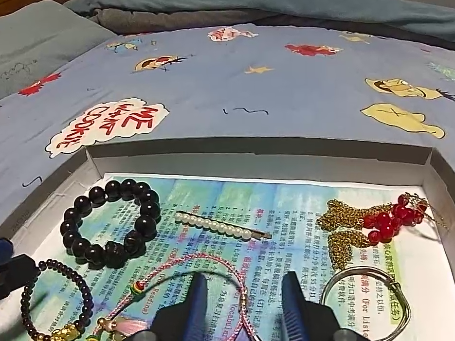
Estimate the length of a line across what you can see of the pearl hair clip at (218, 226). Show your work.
True span ≈ 6.4 cm
Endpoints: (174, 215), (266, 239)
Apparent span = √((266 − 174)² + (239 − 215)²) = 95 px
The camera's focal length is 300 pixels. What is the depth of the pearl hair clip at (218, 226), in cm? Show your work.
Depth = focal length × true span / apparent span = 300 × 6.4 / 95 = 20.2 cm
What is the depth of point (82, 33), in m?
0.84
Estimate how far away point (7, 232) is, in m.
0.17
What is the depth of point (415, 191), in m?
0.19
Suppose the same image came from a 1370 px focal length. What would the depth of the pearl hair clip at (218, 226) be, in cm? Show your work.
Depth = focal length × true span / apparent span = 1370 × 6.4 / 95 = 92.3 cm
